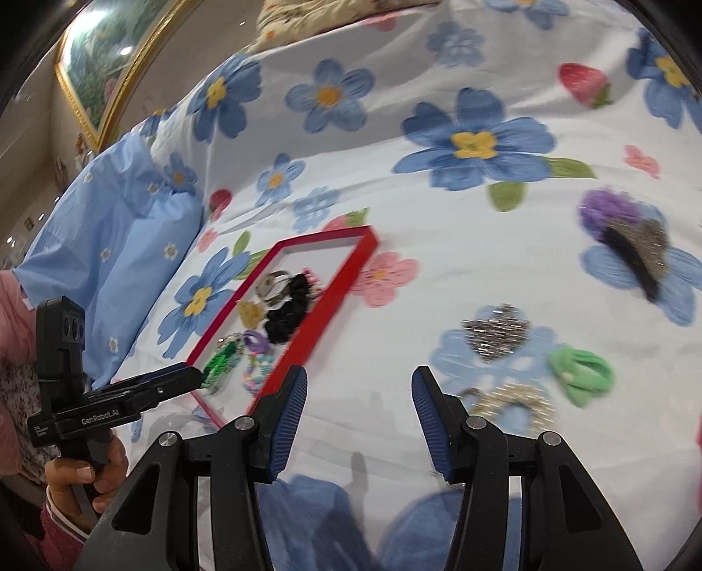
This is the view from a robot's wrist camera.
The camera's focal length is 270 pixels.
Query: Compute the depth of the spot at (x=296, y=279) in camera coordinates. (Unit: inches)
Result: The camera sees the spot at (x=296, y=279) at a depth of 12.4 inches.
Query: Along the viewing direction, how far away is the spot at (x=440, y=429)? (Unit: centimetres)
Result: From the viewpoint of this photo, the spot at (x=440, y=429) is 7.9 centimetres away.
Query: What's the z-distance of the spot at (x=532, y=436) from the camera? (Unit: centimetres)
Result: The camera sees the spot at (x=532, y=436) at a depth of 12.7 centimetres.
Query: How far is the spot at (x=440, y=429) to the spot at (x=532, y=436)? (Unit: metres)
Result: The distance from the spot at (x=440, y=429) to the spot at (x=532, y=436) is 0.105 metres.
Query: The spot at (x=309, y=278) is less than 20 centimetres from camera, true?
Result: No.
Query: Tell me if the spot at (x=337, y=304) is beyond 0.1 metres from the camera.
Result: Yes.
